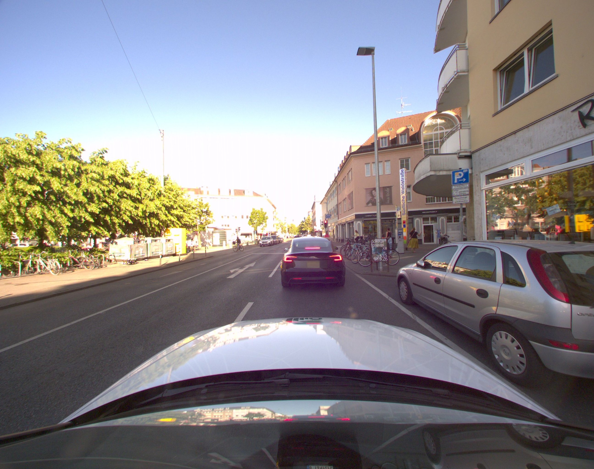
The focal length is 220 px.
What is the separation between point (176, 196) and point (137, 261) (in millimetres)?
7671

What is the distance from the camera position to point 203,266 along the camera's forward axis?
12.6 meters

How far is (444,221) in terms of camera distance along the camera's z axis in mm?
23904

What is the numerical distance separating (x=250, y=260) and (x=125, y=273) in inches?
248

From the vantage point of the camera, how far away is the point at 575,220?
561 cm

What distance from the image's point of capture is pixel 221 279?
791 centimetres

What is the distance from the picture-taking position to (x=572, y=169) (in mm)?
5735

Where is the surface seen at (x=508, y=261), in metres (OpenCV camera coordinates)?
(2.29, 0.31, 2.46)

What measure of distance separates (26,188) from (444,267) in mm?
15472

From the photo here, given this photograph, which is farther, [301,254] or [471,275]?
[301,254]

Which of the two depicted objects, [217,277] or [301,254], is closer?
[301,254]

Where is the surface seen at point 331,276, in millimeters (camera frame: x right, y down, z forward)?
(787, 1128, 5803)

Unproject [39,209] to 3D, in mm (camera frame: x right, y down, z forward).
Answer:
(-11512, -1040, 9791)

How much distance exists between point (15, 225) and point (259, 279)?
12.6 m

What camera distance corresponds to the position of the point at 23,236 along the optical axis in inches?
388

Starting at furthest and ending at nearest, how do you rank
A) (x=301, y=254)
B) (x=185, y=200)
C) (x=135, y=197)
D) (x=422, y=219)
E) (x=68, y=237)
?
1. (x=422, y=219)
2. (x=185, y=200)
3. (x=135, y=197)
4. (x=68, y=237)
5. (x=301, y=254)

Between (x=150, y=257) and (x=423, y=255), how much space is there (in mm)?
17730

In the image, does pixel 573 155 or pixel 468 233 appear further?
pixel 468 233

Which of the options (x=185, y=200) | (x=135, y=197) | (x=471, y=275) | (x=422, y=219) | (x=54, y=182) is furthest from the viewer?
(x=422, y=219)

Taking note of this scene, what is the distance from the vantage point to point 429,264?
3981mm

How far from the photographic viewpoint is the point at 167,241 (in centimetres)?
1801

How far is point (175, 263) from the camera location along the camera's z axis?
14.0 metres

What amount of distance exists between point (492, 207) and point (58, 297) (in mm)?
14658
